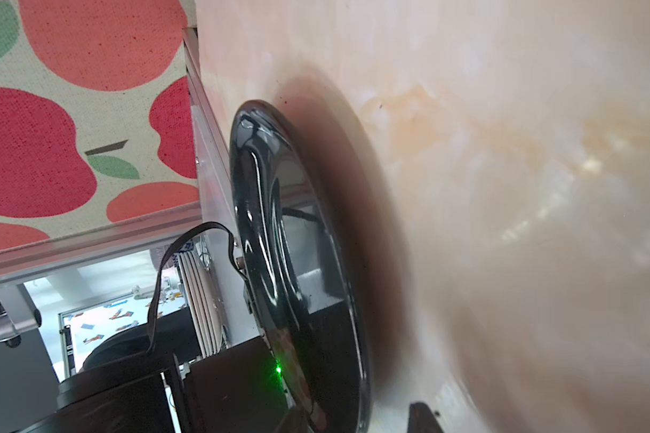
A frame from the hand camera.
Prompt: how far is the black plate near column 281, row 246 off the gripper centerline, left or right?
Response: 3.4 cm left, roughly.

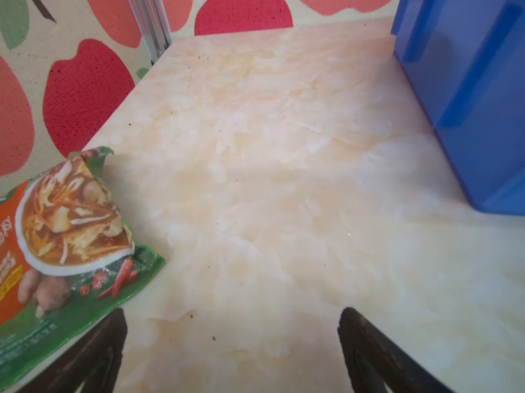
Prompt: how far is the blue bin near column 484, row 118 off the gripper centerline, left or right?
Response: 14.5 cm right, roughly.

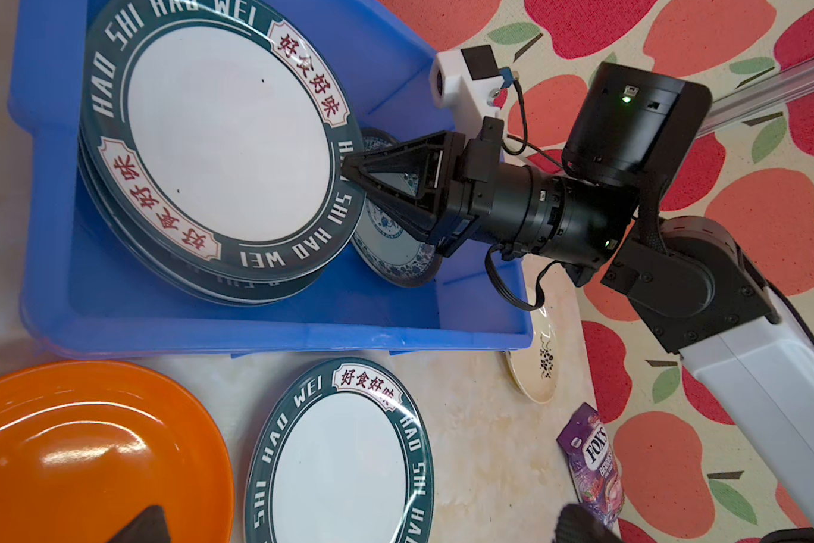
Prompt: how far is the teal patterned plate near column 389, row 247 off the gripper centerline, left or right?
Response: 2.8 cm right, roughly.

